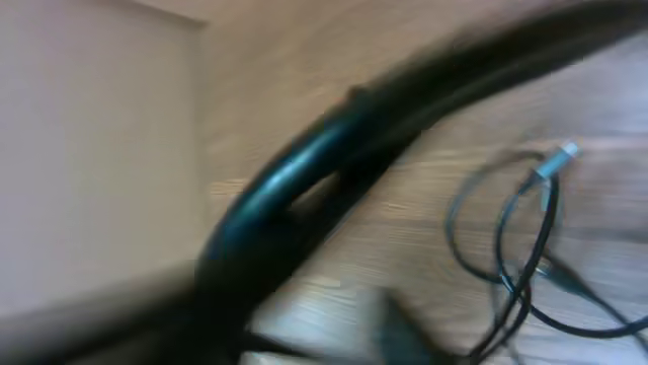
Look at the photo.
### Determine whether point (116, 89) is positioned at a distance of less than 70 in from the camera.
yep

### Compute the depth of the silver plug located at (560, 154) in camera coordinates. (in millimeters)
270 mm

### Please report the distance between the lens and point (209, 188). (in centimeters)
84 cm

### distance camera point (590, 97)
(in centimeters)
25 cm

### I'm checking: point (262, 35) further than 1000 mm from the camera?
nope

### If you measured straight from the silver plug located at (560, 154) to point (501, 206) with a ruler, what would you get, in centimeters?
7 cm

